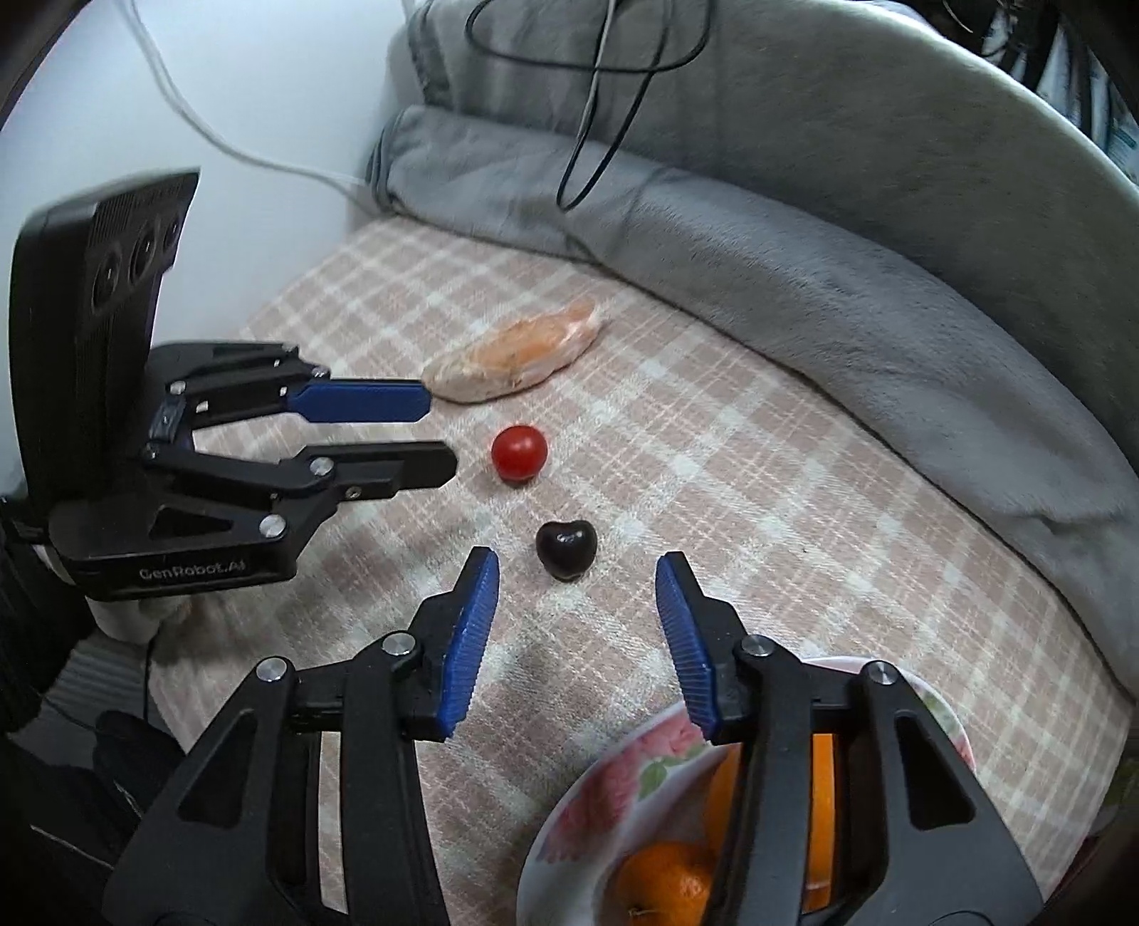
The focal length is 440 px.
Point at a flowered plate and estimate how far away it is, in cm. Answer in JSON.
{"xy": [642, 792], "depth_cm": 11.1}
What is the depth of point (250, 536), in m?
0.088
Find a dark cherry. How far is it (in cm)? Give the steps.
Position in the image: (567, 548)
Endpoints: (537, 552), (597, 549)
Size in the image = sqrt((597 - 537)^2 + (552 - 549)^2) = 60 px
True size ≈ 2.3 cm
Depth = focal length * true size / size in the image = 440 * 2.3 / 60 = 16.9 cm
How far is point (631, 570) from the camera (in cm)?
17.5
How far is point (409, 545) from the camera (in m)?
0.187
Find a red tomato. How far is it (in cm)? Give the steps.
Position in the image: (520, 451)
Endpoints: (519, 424), (519, 481)
Size in the image = 481 - 424 = 57 px
True size ≈ 2.5 cm
Depth = focal length * true size / size in the image = 440 * 2.5 / 57 = 19.3 cm
